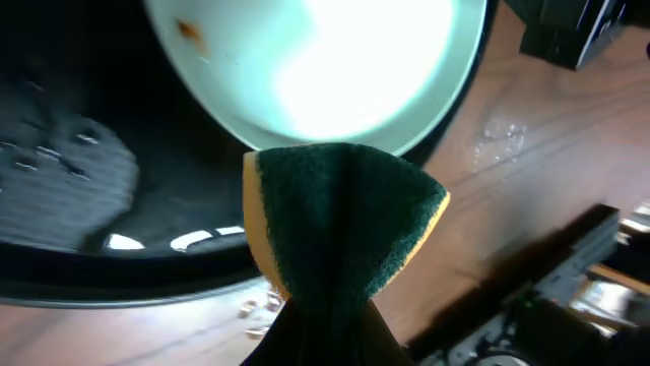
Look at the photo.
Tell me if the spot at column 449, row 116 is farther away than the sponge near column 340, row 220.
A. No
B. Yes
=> B.
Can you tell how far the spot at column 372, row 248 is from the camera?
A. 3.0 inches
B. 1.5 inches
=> A.
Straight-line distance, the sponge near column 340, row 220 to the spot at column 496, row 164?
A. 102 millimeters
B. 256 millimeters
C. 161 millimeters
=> B.
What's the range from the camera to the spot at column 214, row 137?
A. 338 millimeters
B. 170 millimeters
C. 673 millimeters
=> B.
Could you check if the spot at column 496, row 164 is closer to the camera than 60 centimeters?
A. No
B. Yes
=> B.
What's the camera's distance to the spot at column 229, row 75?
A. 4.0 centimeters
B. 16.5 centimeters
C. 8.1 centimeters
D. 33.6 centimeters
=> B.
